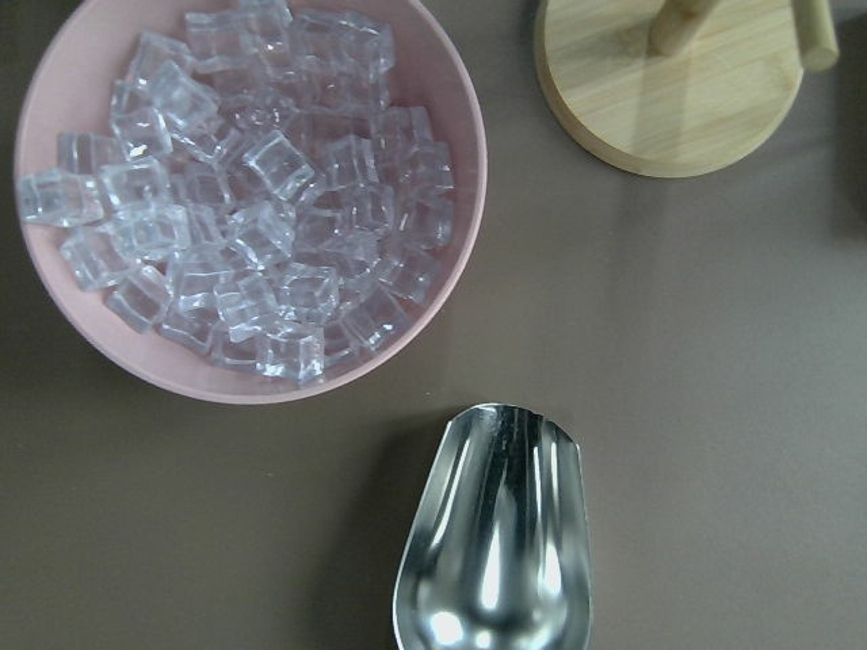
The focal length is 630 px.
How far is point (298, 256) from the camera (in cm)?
36.2
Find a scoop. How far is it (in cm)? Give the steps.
Location: (519, 592)
Endpoints: (412, 526), (585, 526)
Size in pixels = 585 - 412 = 173 px
Real size ~ 10.0 cm
Distance = focal length * real size / size in pixels = 630 * 10.0 / 173 = 36.4 cm
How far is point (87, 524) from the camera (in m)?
0.385
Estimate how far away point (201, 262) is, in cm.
34.8
